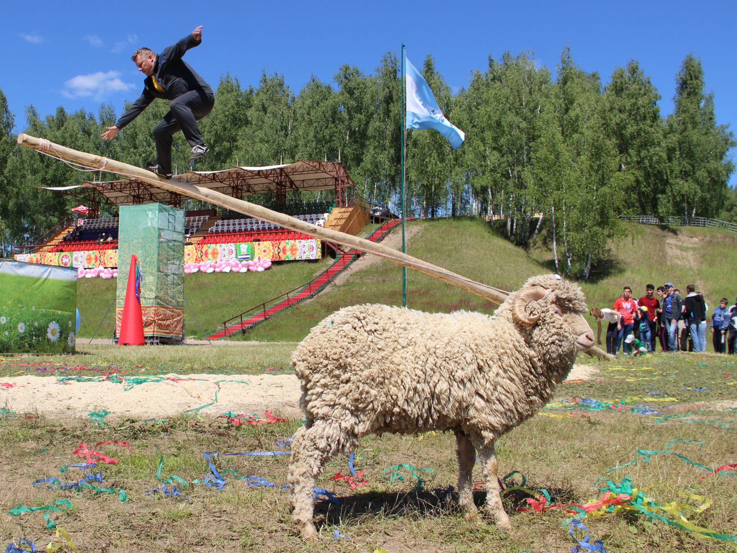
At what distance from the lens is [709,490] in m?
4.81

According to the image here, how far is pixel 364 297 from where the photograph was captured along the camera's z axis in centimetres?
3051

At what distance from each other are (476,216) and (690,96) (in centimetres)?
2225

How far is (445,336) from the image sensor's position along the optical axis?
4.50m

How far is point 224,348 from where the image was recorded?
61.1 ft

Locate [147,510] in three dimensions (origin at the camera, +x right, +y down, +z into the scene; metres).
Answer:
(-1.68, 1.77, 4.32)

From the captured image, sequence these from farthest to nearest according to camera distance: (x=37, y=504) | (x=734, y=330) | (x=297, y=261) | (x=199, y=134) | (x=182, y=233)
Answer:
(x=297, y=261) → (x=182, y=233) → (x=734, y=330) → (x=199, y=134) → (x=37, y=504)

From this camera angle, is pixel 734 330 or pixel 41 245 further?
pixel 41 245

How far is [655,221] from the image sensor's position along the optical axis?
47.9 m

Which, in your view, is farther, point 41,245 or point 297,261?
point 41,245

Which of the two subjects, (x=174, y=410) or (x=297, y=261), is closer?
(x=174, y=410)

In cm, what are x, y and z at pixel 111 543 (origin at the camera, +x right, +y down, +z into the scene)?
(-166, 172, 368)

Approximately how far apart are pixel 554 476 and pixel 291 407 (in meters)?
4.29

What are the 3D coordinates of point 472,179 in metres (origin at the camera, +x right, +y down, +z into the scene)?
(8.32, -7.78, 46.69)

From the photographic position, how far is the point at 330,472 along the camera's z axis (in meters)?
5.68

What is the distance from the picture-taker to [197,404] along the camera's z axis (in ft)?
27.7

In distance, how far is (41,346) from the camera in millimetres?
14922

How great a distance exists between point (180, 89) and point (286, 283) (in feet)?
97.5

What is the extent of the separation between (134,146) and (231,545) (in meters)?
52.0

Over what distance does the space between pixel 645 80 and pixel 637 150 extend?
5.99 metres

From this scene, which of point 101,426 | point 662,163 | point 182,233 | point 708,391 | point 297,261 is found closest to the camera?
point 101,426

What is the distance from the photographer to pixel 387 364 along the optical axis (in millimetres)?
4215

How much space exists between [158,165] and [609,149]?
39165 mm
